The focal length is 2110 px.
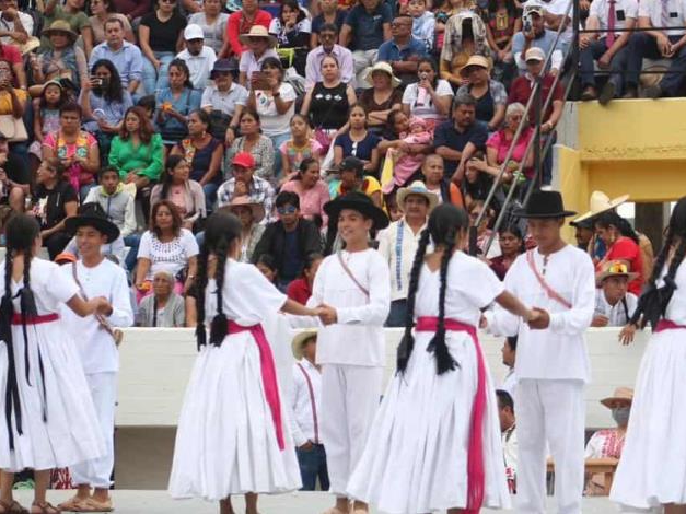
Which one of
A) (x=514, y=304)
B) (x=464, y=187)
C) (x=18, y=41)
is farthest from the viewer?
(x=18, y=41)

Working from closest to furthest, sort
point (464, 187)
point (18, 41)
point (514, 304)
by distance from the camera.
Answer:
1. point (514, 304)
2. point (464, 187)
3. point (18, 41)

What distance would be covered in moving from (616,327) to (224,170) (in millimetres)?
5517

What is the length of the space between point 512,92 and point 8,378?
9164mm

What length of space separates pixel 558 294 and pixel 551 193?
61cm

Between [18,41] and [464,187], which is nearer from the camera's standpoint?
[464,187]

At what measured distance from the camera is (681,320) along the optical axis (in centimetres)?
1199

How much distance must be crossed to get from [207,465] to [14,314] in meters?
1.61

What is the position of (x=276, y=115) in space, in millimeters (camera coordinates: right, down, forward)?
(-702, -1489, 22149)

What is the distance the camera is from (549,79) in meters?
20.9

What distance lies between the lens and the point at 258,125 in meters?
21.5

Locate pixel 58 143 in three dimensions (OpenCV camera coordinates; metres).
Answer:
(-2.95, -1.17, 21.86)

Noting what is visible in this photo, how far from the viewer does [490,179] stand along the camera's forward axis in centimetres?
2038

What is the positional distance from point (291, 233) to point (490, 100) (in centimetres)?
321

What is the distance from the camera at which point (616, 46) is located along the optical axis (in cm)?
2116

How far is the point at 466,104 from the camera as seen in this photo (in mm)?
20566

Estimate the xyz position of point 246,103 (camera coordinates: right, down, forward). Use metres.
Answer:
(-1.02, -1.62, 22.25)

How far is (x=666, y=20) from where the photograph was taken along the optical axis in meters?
21.3

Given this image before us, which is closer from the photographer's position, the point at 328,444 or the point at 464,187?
the point at 328,444

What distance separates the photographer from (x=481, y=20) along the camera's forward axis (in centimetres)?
2255

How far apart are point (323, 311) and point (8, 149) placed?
10.1 metres

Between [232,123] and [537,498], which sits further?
[232,123]

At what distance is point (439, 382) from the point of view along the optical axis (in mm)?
12190
